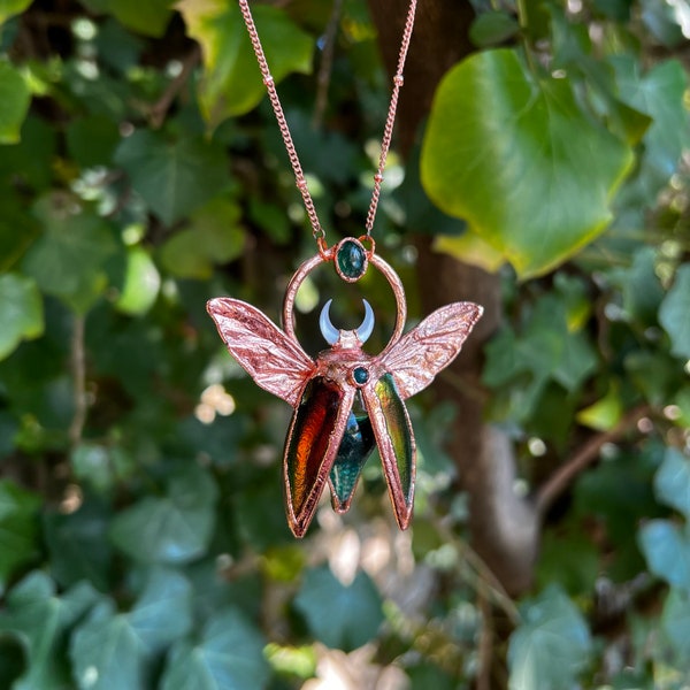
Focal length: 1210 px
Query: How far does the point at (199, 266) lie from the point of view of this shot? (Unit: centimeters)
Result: 43
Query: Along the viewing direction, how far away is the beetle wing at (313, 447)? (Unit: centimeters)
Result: 30
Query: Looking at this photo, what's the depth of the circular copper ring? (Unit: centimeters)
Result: 31
